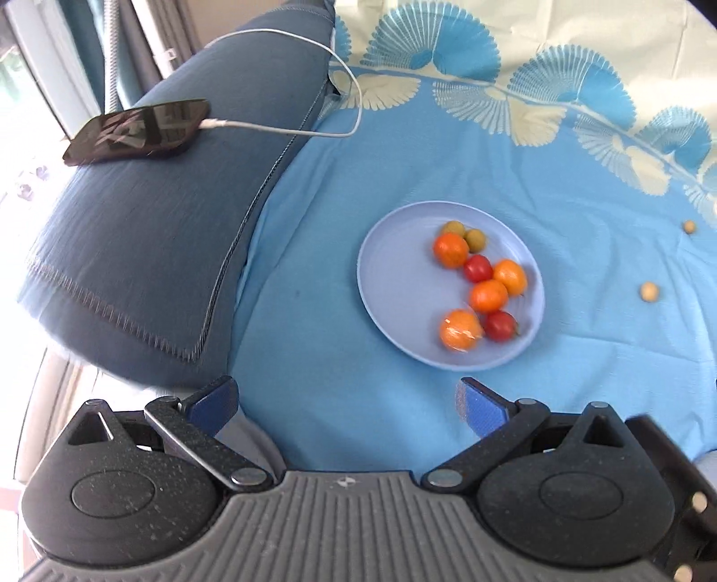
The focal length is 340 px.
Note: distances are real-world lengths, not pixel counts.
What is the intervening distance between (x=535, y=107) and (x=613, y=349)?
46.0cm

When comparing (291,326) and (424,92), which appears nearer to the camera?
(291,326)

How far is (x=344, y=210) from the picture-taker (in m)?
0.394

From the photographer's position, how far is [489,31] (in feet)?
1.377

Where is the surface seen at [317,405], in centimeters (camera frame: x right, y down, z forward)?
(-2.9, 9.7, 29.1)

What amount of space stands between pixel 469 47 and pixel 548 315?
504 millimetres

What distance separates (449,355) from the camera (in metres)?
0.297

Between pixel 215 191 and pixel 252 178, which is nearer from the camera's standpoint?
pixel 215 191

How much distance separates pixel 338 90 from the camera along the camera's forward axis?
0.532 metres

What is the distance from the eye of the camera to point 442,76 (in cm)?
52.0

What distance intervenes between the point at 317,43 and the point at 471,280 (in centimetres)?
44.5

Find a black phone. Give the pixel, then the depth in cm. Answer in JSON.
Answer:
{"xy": [139, 132], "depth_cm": 23.6}

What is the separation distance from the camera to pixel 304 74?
0.411m

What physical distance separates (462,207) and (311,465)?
0.320 meters

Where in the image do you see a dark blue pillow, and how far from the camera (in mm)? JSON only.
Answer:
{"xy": [148, 233], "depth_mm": 225}

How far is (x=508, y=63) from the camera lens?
455mm

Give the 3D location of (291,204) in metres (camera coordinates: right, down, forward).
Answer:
(-0.072, -0.119, 0.403)

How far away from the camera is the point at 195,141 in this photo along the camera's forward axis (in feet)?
0.829

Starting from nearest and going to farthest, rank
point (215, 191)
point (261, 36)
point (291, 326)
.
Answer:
point (215, 191), point (291, 326), point (261, 36)

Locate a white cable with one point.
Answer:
(299, 132)

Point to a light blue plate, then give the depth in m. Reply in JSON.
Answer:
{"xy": [395, 278], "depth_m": 0.339}
